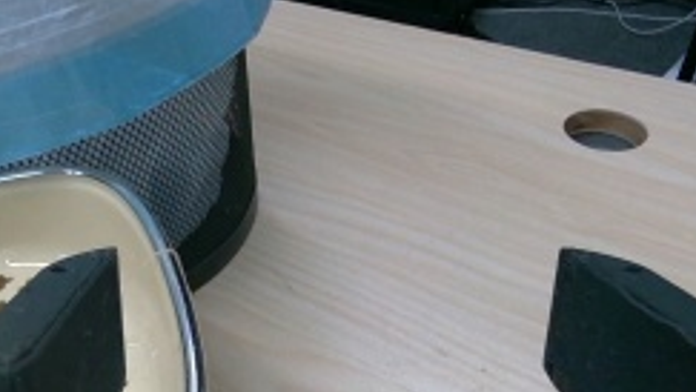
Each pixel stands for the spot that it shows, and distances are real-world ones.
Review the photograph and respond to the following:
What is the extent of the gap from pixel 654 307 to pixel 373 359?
218 millimetres

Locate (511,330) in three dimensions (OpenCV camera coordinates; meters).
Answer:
(0.076, 0.064, 0.299)

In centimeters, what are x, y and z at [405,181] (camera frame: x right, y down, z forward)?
(3.4, -0.8, 39.3)

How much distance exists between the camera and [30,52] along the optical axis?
168mm

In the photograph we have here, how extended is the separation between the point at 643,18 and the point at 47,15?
2112 mm

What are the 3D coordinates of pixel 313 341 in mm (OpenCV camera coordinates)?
(-17, 71, 296)

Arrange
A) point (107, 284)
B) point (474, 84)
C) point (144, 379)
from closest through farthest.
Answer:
point (107, 284), point (144, 379), point (474, 84)

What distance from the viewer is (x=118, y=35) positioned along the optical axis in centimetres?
17.7

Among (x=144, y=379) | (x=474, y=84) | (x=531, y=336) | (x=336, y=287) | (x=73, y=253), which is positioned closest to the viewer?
(x=144, y=379)

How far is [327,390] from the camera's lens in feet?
0.897

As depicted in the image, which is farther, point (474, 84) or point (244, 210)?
point (474, 84)

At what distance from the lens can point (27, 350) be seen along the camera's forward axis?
6.4cm

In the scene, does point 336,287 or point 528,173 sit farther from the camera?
point 528,173

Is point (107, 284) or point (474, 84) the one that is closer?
point (107, 284)

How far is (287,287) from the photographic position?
325 millimetres

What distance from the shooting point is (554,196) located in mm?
378

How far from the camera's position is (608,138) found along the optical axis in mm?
431

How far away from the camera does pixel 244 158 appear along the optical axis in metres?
0.359

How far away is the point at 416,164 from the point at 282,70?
173mm

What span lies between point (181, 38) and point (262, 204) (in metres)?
0.198

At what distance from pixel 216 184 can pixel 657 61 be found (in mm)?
1736

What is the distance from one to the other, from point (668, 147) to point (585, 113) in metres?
0.060

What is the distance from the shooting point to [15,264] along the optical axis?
19.2cm
